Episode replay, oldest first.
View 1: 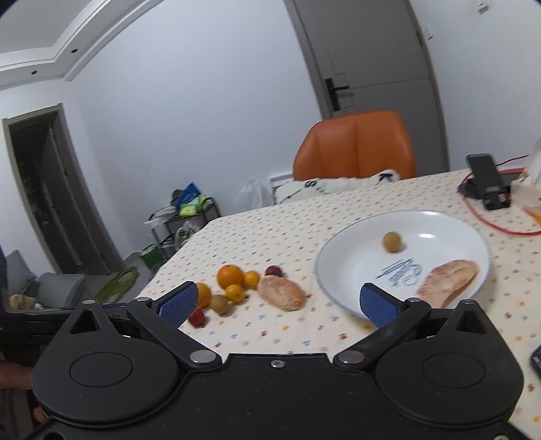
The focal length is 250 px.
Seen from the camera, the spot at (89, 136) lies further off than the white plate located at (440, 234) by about 1.8 meters.
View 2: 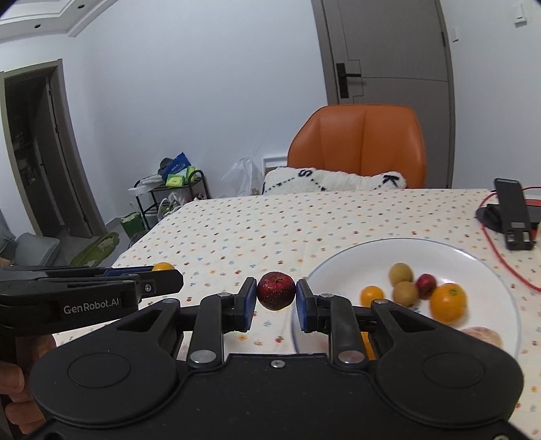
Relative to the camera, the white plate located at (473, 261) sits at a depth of 0.2 meters.
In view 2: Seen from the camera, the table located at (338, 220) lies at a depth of 0.4 meters.
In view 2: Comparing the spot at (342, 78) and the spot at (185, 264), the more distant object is the spot at (342, 78).
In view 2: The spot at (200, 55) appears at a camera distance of 1.5 meters.
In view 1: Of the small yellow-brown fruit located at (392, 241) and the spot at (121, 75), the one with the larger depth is the spot at (121, 75).
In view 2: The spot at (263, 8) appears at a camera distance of 1.2 meters.
